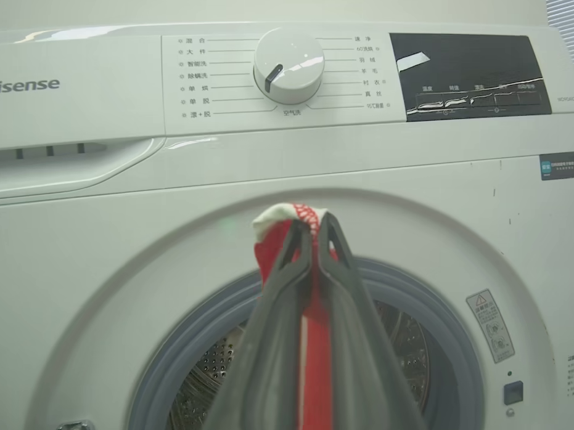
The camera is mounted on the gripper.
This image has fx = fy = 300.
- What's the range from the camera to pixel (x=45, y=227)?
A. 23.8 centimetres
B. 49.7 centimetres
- A
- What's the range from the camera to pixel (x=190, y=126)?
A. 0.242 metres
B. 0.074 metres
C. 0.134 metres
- A
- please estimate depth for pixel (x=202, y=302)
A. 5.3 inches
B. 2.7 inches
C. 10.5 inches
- C
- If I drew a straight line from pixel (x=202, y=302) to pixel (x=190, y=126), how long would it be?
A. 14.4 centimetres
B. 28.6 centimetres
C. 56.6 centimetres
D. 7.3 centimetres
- A
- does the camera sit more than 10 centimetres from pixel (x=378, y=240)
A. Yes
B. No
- A
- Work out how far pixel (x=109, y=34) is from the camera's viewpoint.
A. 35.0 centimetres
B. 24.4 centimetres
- B
